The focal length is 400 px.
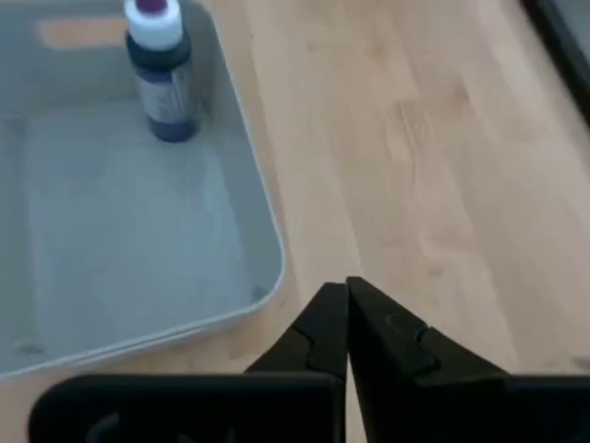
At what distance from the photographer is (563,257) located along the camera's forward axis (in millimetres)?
302

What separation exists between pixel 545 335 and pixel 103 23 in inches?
16.12

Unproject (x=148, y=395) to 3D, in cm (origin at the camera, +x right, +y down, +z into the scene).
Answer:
(-1.3, 1.6, 3.6)

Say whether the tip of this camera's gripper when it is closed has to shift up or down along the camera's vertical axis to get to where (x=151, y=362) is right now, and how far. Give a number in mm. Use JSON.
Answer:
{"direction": "down", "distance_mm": 61}

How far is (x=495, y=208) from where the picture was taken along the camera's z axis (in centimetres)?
31.0

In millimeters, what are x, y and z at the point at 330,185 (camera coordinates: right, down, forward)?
(26, -27, 294)

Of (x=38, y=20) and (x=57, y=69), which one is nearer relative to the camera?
(x=38, y=20)

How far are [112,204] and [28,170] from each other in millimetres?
59

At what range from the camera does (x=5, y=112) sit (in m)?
0.260

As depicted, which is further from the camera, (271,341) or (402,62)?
(402,62)

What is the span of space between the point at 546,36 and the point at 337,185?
30.0 centimetres

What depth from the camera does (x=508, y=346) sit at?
265 millimetres

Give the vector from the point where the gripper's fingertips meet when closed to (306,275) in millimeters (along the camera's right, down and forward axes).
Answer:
(-6, 16, 154)

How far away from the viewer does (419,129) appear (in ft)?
1.083

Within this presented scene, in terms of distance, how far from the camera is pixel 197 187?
27.5cm

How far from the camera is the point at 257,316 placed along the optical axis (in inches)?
9.71

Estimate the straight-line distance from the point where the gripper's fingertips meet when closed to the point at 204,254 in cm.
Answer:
16.5

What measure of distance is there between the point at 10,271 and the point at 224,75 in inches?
6.50

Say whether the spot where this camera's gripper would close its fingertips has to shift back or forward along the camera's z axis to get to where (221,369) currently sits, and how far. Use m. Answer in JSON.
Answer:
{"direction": "forward", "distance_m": 0.123}

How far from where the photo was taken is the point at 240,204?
0.261 m

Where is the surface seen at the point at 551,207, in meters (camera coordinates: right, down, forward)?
(0.210, -0.012, 0.320)

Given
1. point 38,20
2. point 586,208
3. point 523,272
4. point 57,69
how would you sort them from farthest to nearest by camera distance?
point 586,208 → point 523,272 → point 57,69 → point 38,20

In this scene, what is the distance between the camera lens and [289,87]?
326 mm

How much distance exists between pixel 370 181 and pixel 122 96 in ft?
0.629

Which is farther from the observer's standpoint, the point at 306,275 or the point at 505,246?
the point at 505,246

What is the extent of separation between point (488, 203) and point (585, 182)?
0.105 m

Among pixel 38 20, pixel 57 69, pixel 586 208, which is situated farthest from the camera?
pixel 586 208
